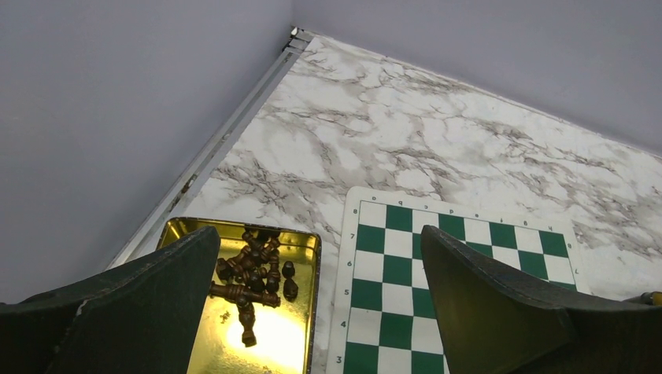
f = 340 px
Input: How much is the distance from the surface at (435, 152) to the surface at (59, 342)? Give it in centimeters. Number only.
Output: 52.6
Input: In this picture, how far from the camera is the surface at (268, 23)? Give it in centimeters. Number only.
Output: 59.7
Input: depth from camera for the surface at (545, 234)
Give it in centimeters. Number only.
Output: 47.7
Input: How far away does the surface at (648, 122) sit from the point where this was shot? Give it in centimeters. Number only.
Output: 57.8
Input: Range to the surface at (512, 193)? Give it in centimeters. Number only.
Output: 51.0
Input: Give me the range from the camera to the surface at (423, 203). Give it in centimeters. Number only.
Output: 48.1
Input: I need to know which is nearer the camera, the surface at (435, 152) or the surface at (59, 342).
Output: surface at (59, 342)
